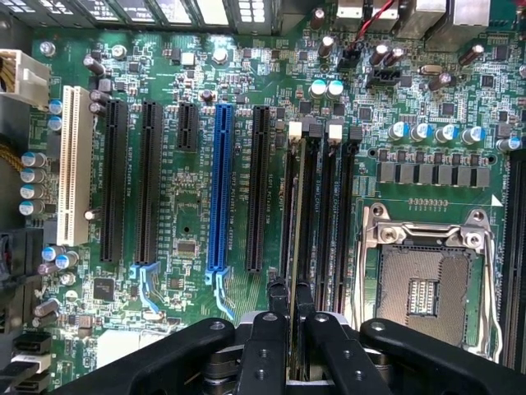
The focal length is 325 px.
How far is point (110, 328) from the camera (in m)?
0.188
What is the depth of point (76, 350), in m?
0.189
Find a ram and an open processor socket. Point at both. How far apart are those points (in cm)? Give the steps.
Ram: pixel (296, 215), depth: about 17.7 cm
Open processor socket: pixel (427, 284), depth: about 18.0 cm
Difference in the image plane: about 8.4 cm
Depth difference = 18.0 - 17.7 = 0.3 cm
Total distance = sqrt(difference in the image plane^2 + depth difference^2) = sqrt(8.4^2 + 0.3^2) = 8.4 cm
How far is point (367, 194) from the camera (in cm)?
18.2
